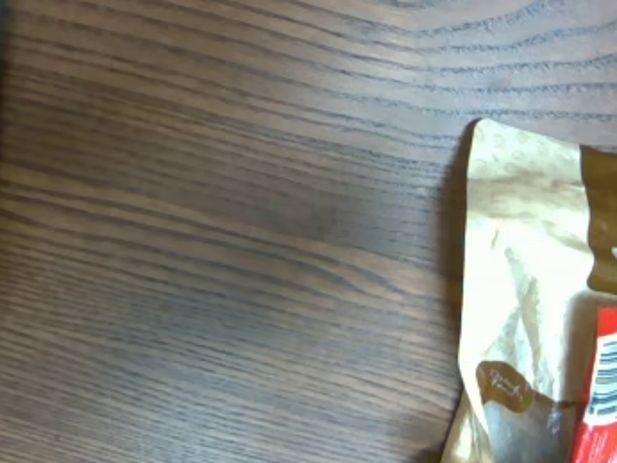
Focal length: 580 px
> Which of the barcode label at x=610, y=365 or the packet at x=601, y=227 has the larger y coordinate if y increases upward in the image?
The packet.
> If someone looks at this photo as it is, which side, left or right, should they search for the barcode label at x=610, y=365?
Right.
